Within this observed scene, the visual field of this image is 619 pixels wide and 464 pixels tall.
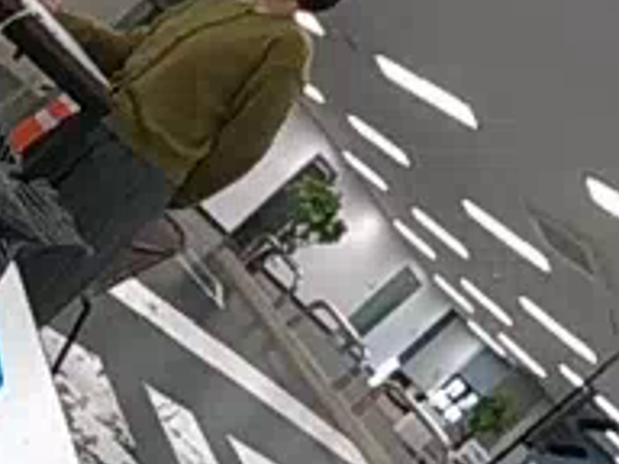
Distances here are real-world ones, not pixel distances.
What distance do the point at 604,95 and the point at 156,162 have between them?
299.4 centimetres

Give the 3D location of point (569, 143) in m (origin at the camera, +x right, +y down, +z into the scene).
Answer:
(1.626, -0.569, 4.583)

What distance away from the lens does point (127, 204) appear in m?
1.575

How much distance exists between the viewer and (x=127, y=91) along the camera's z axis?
156.4 centimetres

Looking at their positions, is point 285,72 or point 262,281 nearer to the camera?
point 285,72

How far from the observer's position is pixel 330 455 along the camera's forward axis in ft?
18.536

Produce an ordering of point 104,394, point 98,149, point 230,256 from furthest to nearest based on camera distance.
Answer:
point 230,256
point 104,394
point 98,149

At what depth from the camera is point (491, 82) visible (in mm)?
4774

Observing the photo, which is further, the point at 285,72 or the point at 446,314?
the point at 446,314

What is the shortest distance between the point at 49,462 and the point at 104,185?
1.039 meters

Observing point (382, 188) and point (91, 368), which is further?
point (382, 188)

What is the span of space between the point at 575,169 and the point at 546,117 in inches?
18.26

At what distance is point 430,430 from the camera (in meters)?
7.436

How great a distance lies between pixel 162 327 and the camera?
433.0 centimetres

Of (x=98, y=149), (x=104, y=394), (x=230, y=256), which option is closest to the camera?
(x=98, y=149)

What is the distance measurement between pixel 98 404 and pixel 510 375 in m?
5.756

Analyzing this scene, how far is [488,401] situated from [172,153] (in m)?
6.584

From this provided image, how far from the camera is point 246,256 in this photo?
23.177 feet

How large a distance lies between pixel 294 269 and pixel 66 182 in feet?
18.494

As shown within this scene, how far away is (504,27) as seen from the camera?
412.1 cm

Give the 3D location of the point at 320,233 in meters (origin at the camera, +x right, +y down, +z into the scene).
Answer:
(0.092, 0.008, 7.088)

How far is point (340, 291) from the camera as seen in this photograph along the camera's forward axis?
23.876ft

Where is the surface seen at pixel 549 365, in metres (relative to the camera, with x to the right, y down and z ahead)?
(2.545, 1.424, 7.892)
